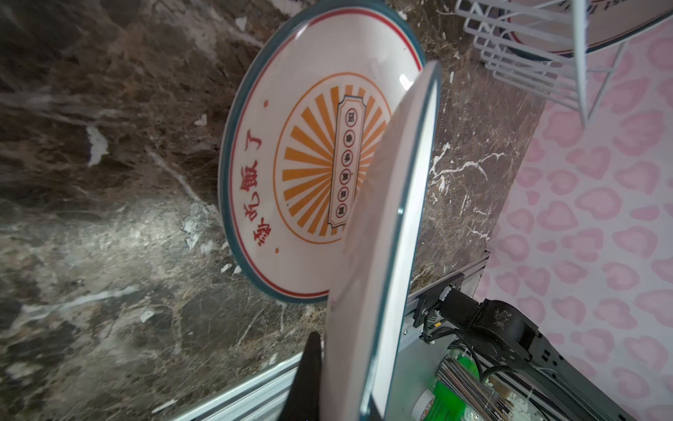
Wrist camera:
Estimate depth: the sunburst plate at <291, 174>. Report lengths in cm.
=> 16.0 cm
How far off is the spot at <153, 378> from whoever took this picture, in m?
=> 0.159 m
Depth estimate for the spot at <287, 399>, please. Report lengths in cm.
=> 6.2 cm
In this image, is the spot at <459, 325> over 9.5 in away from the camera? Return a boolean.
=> true
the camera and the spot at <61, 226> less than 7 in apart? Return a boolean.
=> true
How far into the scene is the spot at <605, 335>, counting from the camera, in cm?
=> 55.6 cm
